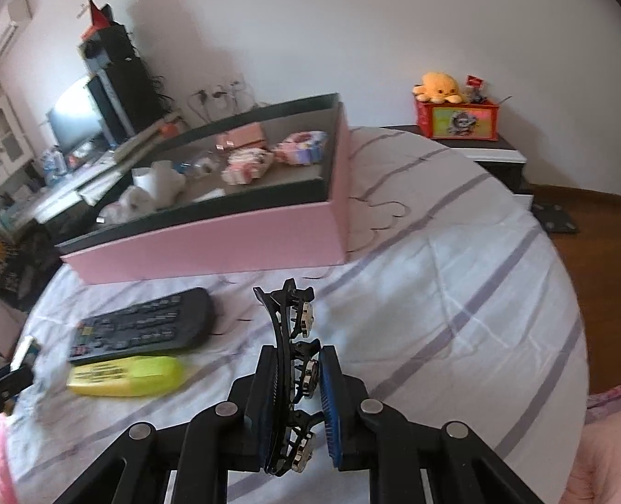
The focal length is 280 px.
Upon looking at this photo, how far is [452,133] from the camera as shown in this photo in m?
0.954

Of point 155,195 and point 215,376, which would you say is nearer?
point 215,376

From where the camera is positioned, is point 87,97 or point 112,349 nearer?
point 112,349

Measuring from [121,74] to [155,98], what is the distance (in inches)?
9.48

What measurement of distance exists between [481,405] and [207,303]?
0.156 meters

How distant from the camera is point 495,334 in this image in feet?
0.373

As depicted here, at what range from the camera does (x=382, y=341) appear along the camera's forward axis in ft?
0.421

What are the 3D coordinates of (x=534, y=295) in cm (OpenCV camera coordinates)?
(12.6, 2.0, 12.1)

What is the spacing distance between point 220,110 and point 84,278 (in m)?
1.206

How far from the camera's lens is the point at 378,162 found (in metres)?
0.259

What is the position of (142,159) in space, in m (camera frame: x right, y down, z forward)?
(-0.235, -0.139, 0.341)

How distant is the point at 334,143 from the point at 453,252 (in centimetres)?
10.9

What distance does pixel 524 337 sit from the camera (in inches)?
4.21

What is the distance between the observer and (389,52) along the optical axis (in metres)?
0.947

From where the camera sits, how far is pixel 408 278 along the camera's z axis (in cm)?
15.2

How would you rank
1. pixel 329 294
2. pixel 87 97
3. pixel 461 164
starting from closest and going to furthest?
1. pixel 329 294
2. pixel 461 164
3. pixel 87 97

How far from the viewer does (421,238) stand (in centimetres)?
17.3

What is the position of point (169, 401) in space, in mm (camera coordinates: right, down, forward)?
(-77, 81, 127)

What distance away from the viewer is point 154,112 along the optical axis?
3.503 ft

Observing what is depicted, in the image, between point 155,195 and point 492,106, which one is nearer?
point 155,195

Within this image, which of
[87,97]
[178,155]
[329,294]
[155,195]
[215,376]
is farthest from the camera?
[87,97]

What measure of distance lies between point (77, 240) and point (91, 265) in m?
0.031

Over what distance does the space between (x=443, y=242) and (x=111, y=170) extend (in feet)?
3.678
